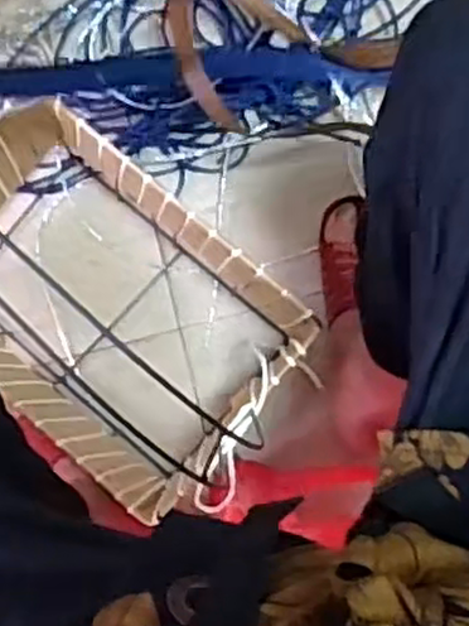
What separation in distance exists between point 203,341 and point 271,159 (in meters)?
0.195

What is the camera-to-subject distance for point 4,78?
90.2 cm

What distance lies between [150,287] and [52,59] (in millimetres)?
255

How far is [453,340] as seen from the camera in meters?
0.460

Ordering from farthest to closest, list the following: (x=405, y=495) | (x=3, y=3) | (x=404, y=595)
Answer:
(x=3, y=3) > (x=405, y=495) > (x=404, y=595)

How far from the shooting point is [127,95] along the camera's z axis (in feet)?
2.983

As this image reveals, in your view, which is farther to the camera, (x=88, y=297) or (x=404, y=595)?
(x=88, y=297)

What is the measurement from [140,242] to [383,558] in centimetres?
57.3

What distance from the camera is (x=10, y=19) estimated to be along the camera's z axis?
2.907 ft

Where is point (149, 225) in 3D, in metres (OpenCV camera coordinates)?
(-0.087, -0.089, 0.897)

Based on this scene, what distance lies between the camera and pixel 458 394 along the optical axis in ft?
1.493

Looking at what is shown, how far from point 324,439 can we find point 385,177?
1.205 ft

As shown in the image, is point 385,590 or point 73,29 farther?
point 73,29

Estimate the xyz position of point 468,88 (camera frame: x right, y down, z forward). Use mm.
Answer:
(114, -109, 444)

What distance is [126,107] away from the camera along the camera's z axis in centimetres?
90.8

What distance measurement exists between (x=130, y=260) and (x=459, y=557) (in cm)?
59.7

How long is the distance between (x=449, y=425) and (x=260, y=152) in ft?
1.627

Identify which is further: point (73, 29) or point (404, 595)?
point (73, 29)

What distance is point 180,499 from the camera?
734 mm

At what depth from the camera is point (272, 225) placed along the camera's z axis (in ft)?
2.916

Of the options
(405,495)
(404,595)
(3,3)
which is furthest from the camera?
(3,3)

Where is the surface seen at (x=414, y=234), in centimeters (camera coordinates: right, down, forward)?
(10.0, -4.4, 50.0)

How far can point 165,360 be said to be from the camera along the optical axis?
897 millimetres
